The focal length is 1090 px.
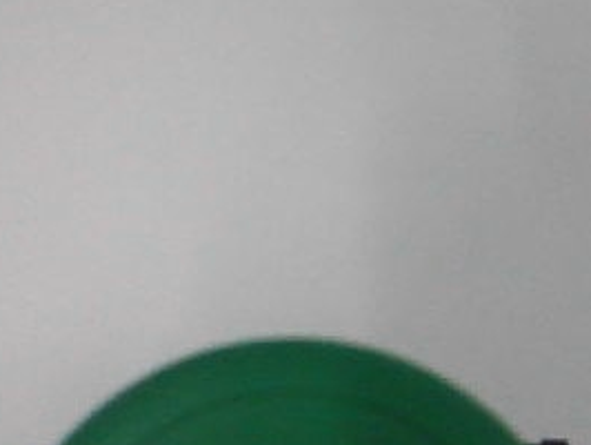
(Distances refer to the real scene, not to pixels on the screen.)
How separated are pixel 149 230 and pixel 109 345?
19 millimetres

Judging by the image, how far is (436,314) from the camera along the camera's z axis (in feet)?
0.548

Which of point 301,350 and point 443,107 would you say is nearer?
point 301,350

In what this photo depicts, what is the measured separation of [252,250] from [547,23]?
60 mm

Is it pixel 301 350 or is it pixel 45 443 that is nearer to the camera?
pixel 301 350

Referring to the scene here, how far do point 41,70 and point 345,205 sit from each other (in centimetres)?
5.2

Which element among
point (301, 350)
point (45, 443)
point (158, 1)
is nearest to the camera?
point (301, 350)

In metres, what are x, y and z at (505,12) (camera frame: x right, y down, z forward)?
(0.034, -0.034, 0.178)

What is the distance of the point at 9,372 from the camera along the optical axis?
160 millimetres

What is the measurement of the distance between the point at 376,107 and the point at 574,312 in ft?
0.144

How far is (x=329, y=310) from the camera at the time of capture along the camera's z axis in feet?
0.535

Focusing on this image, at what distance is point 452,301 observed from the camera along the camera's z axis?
0.168 m

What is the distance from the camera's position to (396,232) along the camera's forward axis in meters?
0.169

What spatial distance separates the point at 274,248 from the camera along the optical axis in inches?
6.57

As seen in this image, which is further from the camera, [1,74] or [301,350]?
[1,74]

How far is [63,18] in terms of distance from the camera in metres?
0.181

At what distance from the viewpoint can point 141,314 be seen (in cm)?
16.3

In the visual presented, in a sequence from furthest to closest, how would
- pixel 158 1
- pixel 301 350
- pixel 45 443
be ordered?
pixel 158 1, pixel 45 443, pixel 301 350

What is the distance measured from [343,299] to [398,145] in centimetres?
2.6

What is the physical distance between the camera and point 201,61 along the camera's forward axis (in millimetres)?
179

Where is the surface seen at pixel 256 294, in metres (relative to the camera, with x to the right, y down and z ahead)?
(-0.006, 0.011, 0.162)

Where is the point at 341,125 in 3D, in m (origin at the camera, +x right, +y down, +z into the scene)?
(0.007, -0.015, 0.175)
